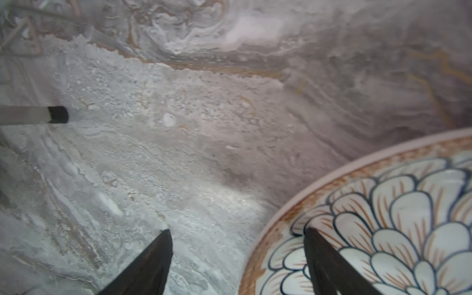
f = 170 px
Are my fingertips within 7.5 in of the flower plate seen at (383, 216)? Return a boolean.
True

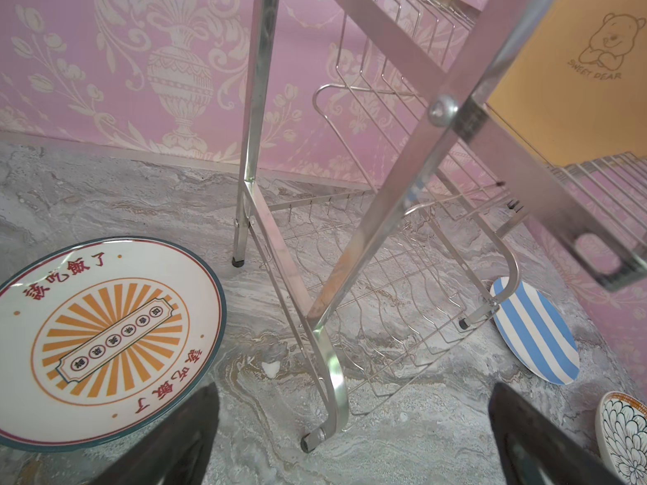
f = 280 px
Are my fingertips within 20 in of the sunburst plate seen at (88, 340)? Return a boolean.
True

